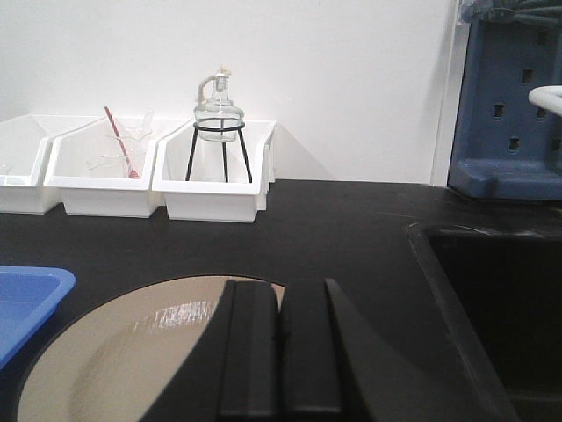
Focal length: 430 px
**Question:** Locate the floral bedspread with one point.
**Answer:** I can't find the floral bedspread in this picture.

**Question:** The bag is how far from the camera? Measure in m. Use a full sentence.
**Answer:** I can't see the bag here.

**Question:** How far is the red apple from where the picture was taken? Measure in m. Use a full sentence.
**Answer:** I don't see any red apple in this image.

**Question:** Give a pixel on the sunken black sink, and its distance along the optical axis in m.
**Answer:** (x=492, y=308), 0.648 metres

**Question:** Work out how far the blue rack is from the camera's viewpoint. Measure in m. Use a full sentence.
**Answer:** The z-distance from the camera to the blue rack is 0.733 metres.

